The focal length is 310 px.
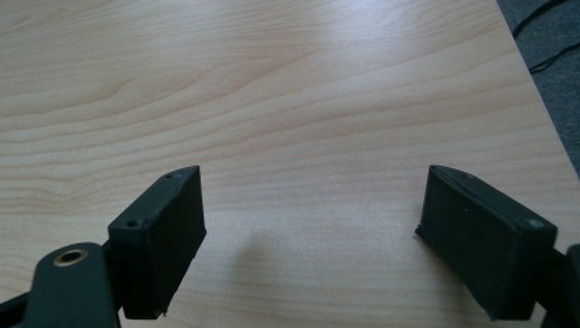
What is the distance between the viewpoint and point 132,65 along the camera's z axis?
0.619ft

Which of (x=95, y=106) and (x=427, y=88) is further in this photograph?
(x=95, y=106)

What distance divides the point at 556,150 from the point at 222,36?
0.556 feet

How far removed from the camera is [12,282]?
0.129 meters

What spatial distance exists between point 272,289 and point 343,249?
2.8 centimetres

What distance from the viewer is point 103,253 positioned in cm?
6.4

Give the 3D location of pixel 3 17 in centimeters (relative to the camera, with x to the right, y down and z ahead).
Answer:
(-25.1, -12.8, 26.8)

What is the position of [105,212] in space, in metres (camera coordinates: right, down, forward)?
(-0.083, 0.022, 0.137)

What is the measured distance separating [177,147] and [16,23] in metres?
0.236

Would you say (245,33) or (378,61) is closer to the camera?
(378,61)

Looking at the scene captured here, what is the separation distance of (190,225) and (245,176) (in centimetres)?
4.5

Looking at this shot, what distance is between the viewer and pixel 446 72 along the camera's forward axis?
0.133 metres

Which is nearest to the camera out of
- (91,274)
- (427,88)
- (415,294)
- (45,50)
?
(91,274)

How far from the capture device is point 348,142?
0.417 feet

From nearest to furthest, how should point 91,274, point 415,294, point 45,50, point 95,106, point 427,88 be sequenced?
point 91,274 < point 415,294 < point 427,88 < point 95,106 < point 45,50

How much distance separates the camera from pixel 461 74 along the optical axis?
0.431 feet

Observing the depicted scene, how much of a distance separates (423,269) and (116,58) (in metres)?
0.210

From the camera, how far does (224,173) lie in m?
0.133

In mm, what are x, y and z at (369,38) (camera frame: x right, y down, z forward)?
(40, -63, 154)

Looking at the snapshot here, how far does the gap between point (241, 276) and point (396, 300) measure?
0.053m

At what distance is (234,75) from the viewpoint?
0.163 metres

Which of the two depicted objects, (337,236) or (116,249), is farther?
(337,236)

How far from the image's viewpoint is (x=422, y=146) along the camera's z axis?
119 millimetres
